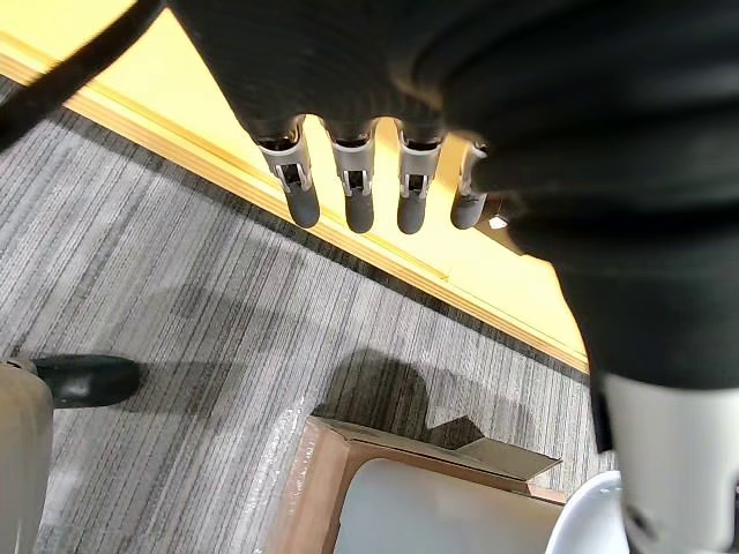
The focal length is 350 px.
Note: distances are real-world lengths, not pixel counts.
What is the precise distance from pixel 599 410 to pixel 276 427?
1.801ft

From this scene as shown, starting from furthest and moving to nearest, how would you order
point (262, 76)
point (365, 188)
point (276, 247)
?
point (276, 247), point (365, 188), point (262, 76)

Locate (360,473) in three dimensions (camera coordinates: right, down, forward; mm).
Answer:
(-25, 213, 399)

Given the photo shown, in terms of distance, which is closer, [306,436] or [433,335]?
[306,436]

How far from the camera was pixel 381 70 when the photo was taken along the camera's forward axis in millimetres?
64

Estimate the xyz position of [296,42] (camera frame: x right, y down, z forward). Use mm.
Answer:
(-15, -43, 61)

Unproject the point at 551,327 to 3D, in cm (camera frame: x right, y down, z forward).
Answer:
(26.7, 6.3, 55.4)

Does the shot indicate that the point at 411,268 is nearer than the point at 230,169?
No

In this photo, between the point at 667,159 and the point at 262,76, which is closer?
the point at 667,159

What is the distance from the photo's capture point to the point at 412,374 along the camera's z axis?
670 millimetres

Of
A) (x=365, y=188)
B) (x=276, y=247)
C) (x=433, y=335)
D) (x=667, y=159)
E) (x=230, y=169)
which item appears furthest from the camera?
(x=433, y=335)

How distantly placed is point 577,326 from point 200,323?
533 mm

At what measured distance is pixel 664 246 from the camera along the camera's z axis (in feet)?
0.152

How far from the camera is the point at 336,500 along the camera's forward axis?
40.1cm

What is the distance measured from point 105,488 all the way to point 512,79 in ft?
1.959

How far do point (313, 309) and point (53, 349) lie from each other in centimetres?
33.2

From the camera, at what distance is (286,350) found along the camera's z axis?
1.824ft

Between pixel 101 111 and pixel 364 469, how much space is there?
45.1cm

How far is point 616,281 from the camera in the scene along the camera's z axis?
0.051 m

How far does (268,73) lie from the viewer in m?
0.069

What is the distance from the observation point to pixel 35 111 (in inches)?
2.43

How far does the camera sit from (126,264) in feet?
1.534

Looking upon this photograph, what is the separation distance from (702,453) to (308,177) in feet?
0.437
